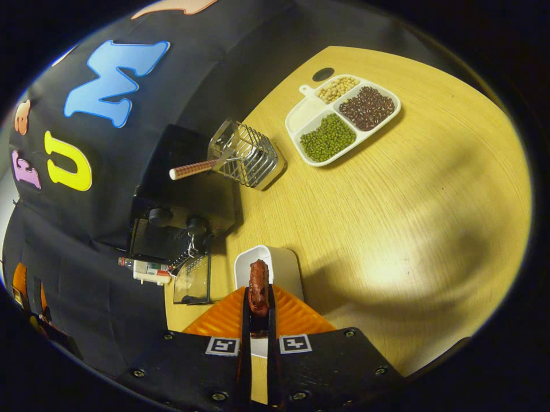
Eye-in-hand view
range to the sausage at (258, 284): 102 millimetres
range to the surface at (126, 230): 730 millimetres
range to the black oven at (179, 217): 263 millimetres
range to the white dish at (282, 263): 182 millimetres
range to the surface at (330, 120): 209 millimetres
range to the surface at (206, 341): 56 millimetres
